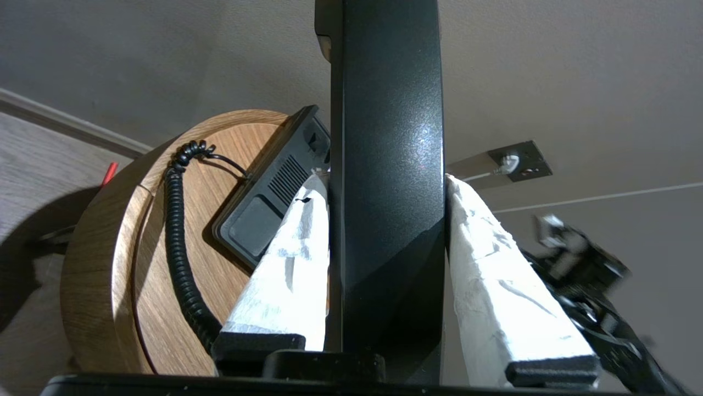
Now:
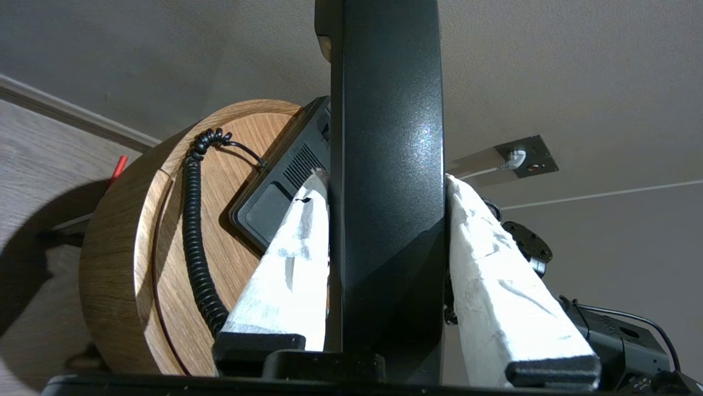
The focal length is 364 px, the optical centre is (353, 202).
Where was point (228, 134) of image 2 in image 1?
[212, 146]
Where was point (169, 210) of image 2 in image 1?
[150, 226]
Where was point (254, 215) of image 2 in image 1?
[237, 229]
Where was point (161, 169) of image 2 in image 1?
[141, 185]
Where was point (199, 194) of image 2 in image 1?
[182, 207]
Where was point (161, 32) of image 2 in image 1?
[145, 40]
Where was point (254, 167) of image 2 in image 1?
[238, 179]
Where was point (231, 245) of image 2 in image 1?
[215, 259]
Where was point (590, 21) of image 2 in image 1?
[580, 28]
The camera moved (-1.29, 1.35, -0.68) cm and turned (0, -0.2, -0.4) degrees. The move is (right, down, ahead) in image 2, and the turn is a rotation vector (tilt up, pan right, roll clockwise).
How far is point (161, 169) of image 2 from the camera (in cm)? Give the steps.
Same point in image 1: (141, 185)
Lens distortion: small
With the camera's turn undone = (141, 185) rotated by (0, 0.2, 0.4) degrees = (143, 184)
Shift in x = 143 - 161 = -18 px
Pixels from centre = 143 - 353 = -210 px
Depth = (focal length * move right - pixels from centre * move ahead) / shift = (364 * (-1.29) - (-210) * (-0.68)) / (-18) = (-469.56 - 142.8) / (-18) = -612.36 / (-18) = 34.0 cm
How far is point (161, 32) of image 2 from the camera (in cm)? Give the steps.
Same point in image 1: (145, 40)
Lens distortion: small
With the camera's turn undone = (145, 40) rotated by (0, 0.2, 0.4) degrees = (148, 39)
Shift in x = 148 - 161 = -13 px
Pixels from centre = 148 - 353 = -205 px
Depth = (focal length * move right - pixels from centre * move ahead) / shift = (364 * (-1.29) - (-205) * (-0.68)) / (-13) = (-469.56 - 139.4) / (-13) = -608.96 / (-13) = 46.8 cm
